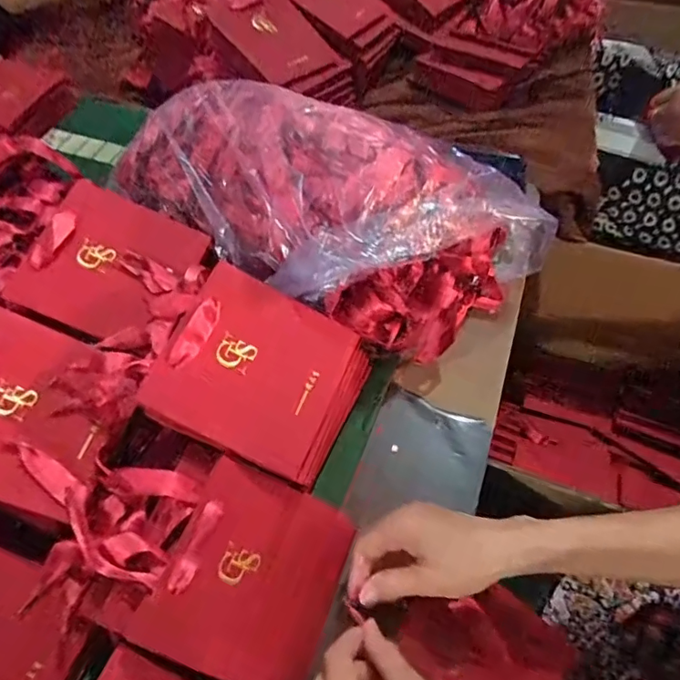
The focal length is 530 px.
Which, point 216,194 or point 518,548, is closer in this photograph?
point 518,548

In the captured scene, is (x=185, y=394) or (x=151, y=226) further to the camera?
(x=151, y=226)

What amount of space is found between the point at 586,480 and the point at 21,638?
2.238ft

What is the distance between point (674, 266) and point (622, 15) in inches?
25.70

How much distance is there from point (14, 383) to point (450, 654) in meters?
0.405

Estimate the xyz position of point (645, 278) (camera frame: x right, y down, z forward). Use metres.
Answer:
(0.430, -0.086, 0.738)

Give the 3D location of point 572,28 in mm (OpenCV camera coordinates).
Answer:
(392, -523, 884)

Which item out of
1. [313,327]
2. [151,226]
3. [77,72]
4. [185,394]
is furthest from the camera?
[77,72]

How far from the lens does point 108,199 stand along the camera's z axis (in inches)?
20.48

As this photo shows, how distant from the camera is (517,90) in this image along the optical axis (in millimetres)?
756

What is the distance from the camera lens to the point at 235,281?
0.451 metres

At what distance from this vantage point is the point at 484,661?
40.1cm

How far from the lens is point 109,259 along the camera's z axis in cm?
49.9

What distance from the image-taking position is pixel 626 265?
73.3 cm

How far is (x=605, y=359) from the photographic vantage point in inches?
33.96

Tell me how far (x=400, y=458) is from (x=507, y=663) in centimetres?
17.9

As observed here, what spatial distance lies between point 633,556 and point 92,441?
0.413 meters

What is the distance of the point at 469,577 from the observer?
0.370 m

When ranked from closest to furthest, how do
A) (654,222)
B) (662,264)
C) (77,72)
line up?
(662,264) < (654,222) < (77,72)

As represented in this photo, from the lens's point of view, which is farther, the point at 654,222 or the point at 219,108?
the point at 654,222

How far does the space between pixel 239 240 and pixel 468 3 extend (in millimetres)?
610

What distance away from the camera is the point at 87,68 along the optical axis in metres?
0.885

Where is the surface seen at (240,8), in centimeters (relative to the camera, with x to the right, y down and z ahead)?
(-13.2, -43.7, 69.4)
